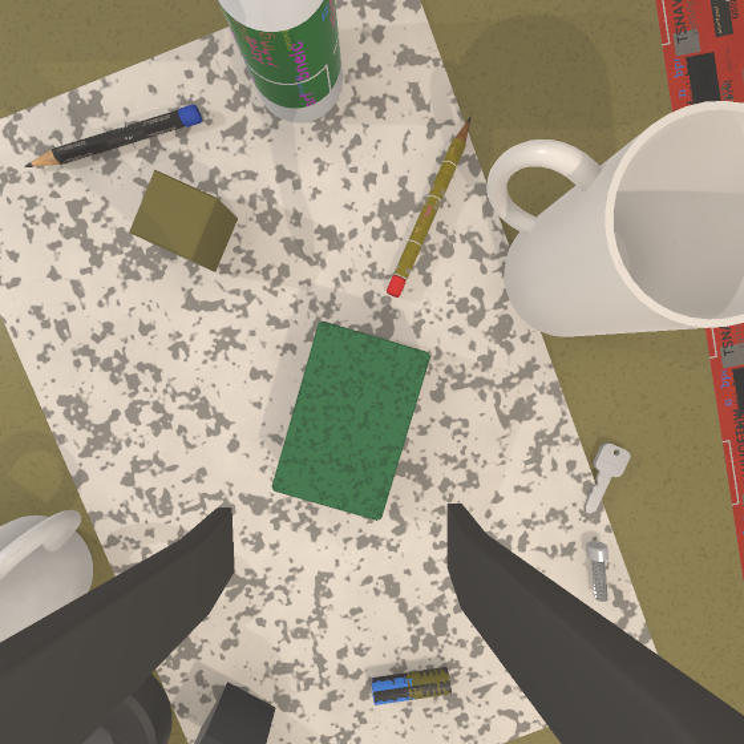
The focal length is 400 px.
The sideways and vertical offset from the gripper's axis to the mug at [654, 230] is 0.16 m right and 0.12 m up.
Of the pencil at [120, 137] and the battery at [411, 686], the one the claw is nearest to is the battery.
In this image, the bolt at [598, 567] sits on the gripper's right.
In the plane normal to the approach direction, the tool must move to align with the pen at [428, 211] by 0.04 m right and 0.13 m up.
